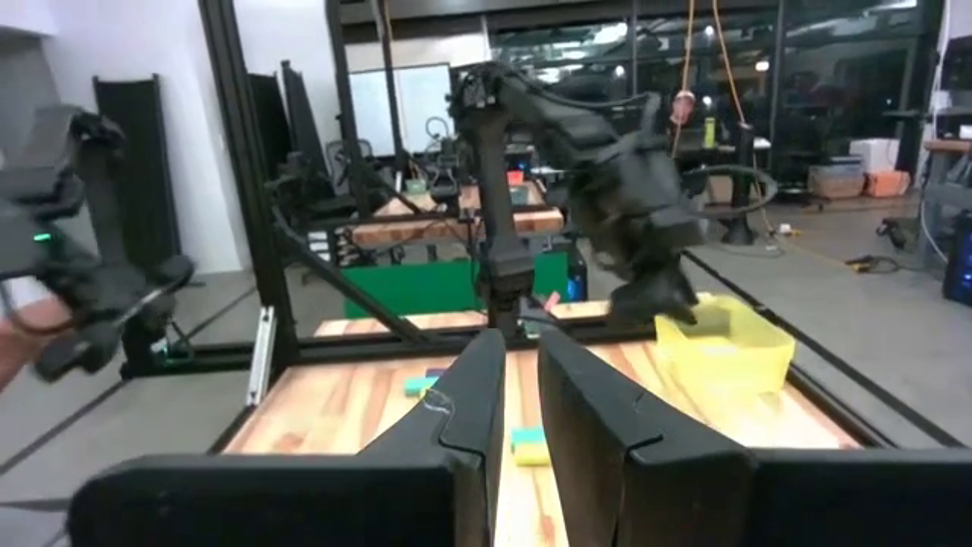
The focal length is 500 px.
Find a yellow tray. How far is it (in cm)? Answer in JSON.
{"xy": [726, 354], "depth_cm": 61.1}
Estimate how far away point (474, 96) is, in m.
0.689
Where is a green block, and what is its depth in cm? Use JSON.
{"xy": [524, 435], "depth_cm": 56.2}
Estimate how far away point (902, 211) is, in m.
4.489
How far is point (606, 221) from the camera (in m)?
0.511
